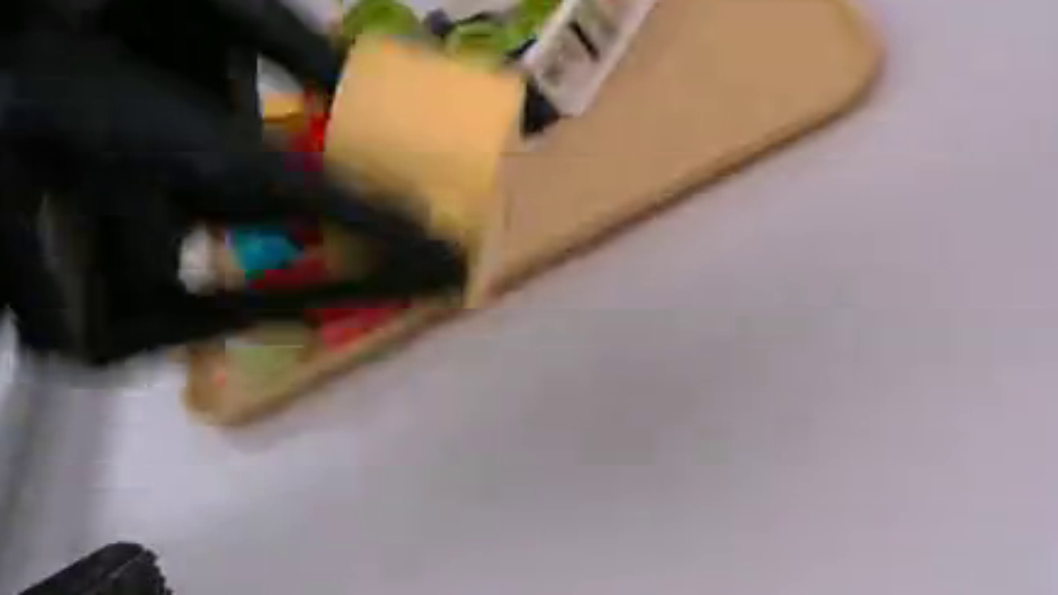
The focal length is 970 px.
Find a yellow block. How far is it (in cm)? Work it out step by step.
Position in the image: (424, 121)
Edge pixels: (330, 129), (498, 176)
Size in the image = √((498 − 330)² + (176 − 129)²) = 174 px
Real size ≈ 3.2 cm
Distance from the camera = focal length × real size ÷ size in the image = 970 × 3.2 ÷ 174 = 17.8 cm
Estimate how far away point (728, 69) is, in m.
0.476
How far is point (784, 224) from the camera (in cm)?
39.8
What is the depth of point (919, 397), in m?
0.320
